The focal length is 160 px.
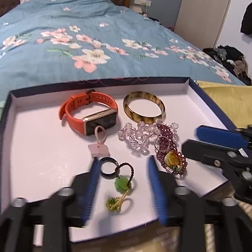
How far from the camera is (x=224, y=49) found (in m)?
1.32

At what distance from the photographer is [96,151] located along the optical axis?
0.547ft

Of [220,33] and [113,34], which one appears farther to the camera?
[220,33]

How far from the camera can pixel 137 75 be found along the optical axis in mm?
447

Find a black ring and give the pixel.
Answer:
(108, 167)

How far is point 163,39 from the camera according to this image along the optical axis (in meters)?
0.87

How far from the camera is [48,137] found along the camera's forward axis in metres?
0.17

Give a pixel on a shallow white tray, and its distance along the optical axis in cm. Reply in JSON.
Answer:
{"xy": [207, 110], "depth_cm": 25.1}

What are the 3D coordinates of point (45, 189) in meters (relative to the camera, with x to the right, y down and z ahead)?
(-0.076, 0.062, 0.134)

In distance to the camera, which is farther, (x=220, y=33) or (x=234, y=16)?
(x=220, y=33)

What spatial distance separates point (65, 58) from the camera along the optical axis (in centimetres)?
40.4

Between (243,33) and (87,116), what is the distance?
1.94 meters

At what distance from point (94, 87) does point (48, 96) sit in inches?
2.61

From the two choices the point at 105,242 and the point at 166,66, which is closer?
the point at 105,242

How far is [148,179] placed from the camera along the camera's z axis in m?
0.16

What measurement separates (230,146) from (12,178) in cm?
22.4

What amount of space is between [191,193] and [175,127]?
0.472ft

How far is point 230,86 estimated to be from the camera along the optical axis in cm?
34.8

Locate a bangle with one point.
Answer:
[144,106]

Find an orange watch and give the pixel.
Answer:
[88,114]

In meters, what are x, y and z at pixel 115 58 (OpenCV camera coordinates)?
(-0.034, -0.218, 0.496)

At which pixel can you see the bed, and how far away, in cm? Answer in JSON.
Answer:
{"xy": [69, 27], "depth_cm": 66.1}
